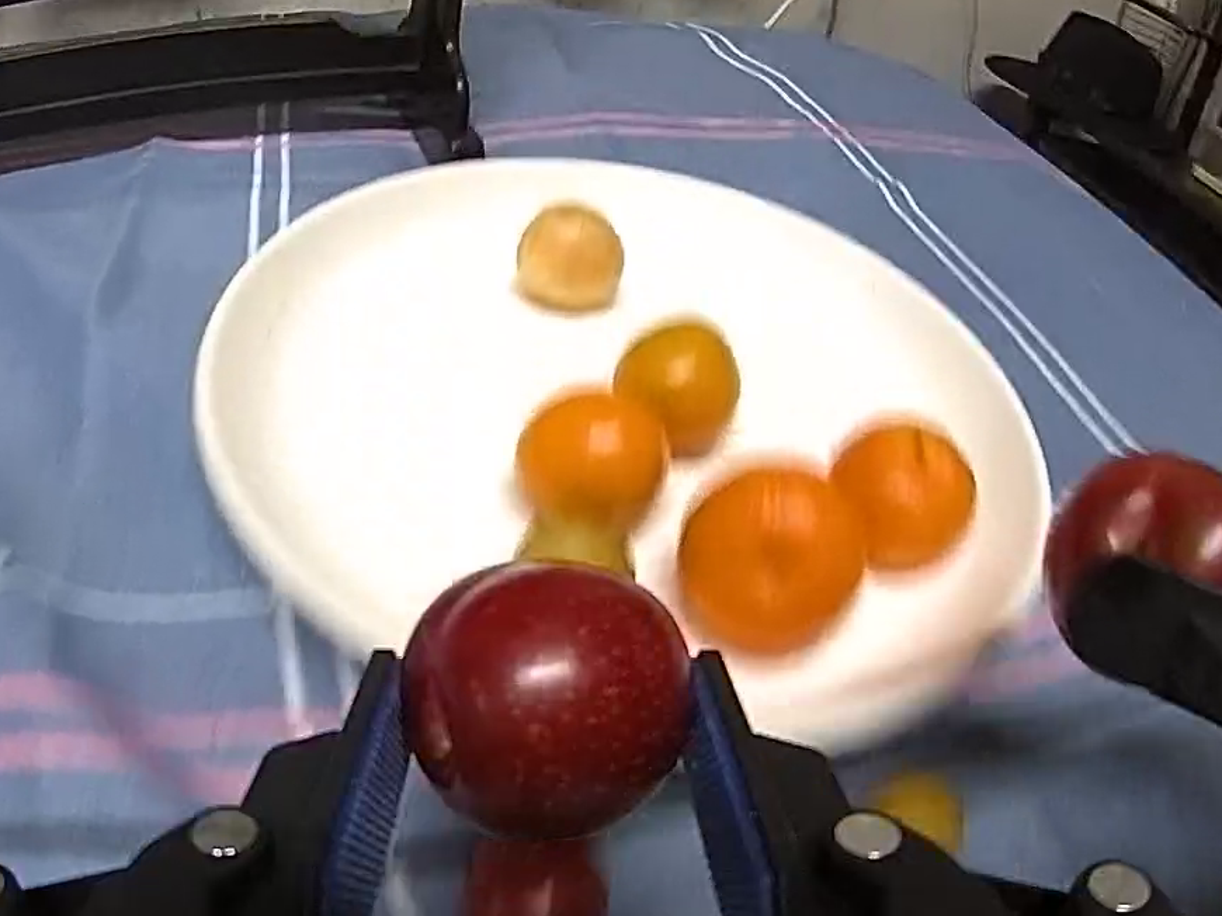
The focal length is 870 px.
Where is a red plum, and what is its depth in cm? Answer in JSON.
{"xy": [547, 694], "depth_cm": 9.5}
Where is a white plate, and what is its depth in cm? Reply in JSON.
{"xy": [319, 389], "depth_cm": 25.2}
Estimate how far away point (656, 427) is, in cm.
21.6
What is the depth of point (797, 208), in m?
0.387
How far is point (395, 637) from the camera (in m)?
0.166
